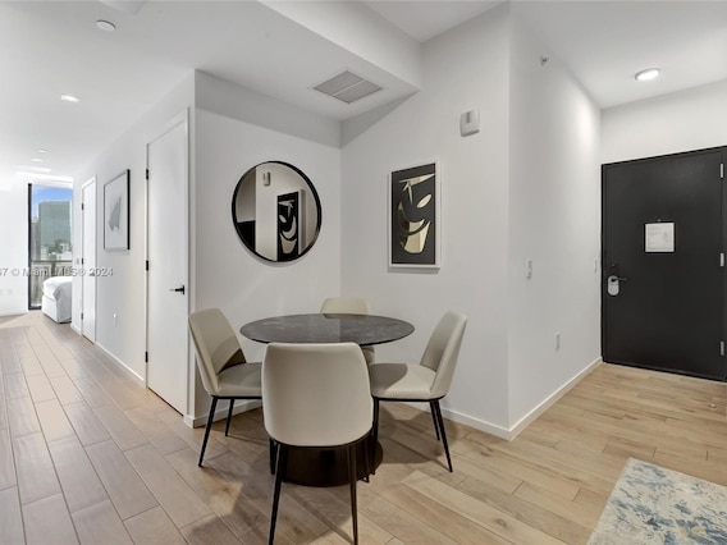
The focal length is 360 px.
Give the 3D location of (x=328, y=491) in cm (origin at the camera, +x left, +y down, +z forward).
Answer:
(18, 112, 185)

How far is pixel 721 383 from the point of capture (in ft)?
11.3

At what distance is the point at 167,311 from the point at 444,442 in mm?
2335

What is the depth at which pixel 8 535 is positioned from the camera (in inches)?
60.9

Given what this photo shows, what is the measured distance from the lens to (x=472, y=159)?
2535 mm

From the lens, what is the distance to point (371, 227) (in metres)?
3.26

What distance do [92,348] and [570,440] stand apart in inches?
210

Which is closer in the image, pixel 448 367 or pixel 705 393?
pixel 448 367

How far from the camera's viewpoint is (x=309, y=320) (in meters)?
2.48

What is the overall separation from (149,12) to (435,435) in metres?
3.07

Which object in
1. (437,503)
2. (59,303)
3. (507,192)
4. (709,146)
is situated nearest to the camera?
(437,503)

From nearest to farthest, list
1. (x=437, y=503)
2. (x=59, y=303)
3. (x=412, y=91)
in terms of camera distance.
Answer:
(x=437, y=503) → (x=412, y=91) → (x=59, y=303)

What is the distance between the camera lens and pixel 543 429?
101 inches

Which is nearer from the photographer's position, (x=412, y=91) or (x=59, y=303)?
(x=412, y=91)

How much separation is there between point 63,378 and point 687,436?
5.22 meters

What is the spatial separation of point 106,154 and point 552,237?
5007mm

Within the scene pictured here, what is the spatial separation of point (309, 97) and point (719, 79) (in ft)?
12.3

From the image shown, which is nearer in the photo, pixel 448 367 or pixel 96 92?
pixel 448 367

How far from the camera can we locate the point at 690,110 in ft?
11.7

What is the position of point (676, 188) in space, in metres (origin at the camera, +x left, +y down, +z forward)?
(-3.08, -0.83, 3.64)

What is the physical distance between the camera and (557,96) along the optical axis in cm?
304

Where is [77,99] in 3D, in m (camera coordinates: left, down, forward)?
(2.48, -1.50, 3.13)

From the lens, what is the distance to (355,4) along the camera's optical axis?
233 centimetres
